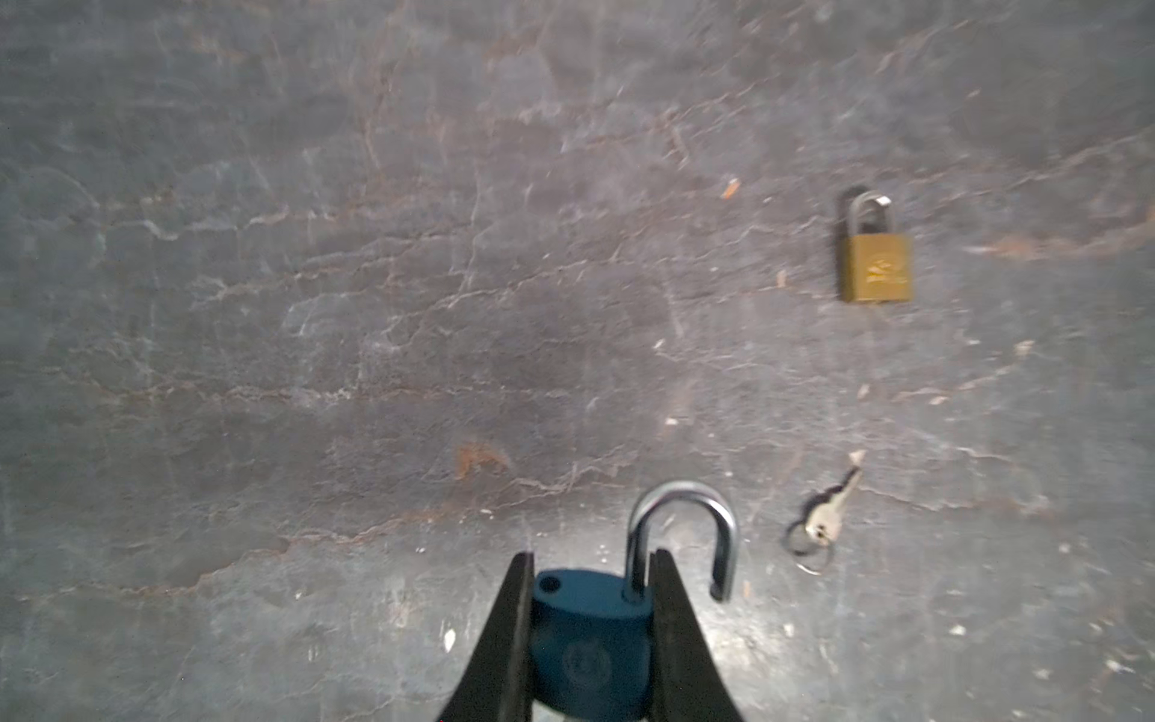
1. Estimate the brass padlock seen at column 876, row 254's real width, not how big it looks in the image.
approx. 2.5 cm
